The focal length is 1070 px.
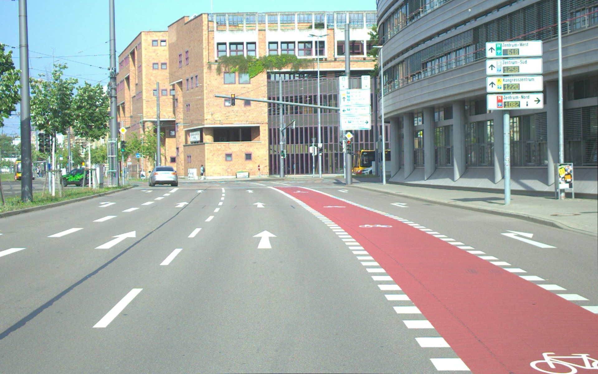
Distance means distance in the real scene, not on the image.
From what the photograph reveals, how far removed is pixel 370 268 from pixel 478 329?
5.43m

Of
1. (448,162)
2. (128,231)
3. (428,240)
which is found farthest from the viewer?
(448,162)

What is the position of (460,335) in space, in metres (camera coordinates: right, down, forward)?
(1.44, 1.33, 9.41)

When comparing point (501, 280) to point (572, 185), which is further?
point (572, 185)

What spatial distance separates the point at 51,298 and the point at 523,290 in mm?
5443

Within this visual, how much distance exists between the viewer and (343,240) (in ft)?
66.4

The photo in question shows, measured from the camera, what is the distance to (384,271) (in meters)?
14.7

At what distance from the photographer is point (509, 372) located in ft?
25.5

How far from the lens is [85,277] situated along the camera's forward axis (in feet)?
45.6

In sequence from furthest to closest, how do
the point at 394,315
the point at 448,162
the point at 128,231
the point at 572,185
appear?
the point at 448,162 > the point at 572,185 > the point at 128,231 > the point at 394,315

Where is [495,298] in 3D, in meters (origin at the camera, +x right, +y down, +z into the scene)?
(2.22, 1.28, 11.96)

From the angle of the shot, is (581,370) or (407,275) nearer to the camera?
(581,370)

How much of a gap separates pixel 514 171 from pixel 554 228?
2299cm

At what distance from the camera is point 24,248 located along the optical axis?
1839cm

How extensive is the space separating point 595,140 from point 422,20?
22383 mm

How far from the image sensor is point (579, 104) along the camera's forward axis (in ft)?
131

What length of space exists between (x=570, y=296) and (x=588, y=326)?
213 cm

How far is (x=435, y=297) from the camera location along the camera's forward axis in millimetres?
11968

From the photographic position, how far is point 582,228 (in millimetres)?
23610

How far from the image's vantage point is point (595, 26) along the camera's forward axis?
36.2 meters

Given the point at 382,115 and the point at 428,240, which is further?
the point at 382,115

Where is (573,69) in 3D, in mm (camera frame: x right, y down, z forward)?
(9742, -3993, 37602)

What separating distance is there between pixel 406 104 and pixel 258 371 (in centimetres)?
5646
